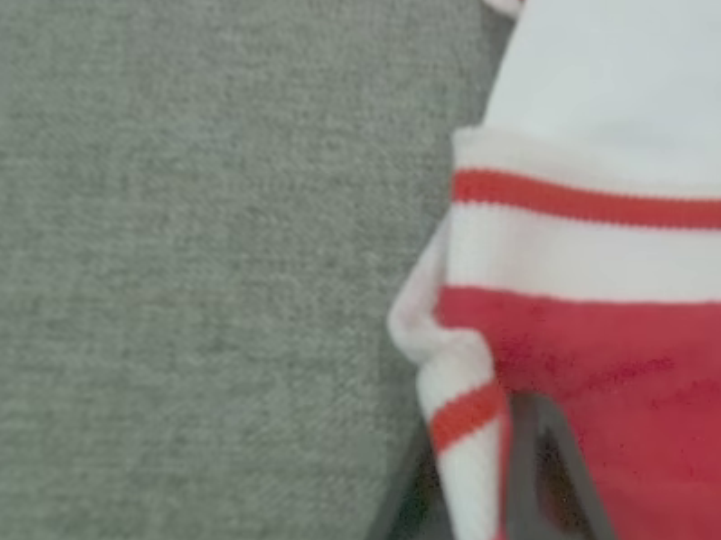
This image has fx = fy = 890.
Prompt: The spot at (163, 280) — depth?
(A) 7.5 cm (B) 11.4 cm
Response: (B)

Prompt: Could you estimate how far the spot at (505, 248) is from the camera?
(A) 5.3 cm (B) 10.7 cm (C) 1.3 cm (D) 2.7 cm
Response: (B)

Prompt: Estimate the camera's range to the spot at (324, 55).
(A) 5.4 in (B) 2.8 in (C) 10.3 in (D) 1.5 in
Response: (A)

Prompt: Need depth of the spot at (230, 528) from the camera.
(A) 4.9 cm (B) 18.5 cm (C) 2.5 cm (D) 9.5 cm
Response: (D)

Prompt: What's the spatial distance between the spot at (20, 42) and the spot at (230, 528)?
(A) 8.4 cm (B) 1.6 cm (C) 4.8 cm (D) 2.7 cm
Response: (A)

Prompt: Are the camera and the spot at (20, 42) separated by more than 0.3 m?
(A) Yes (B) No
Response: (B)

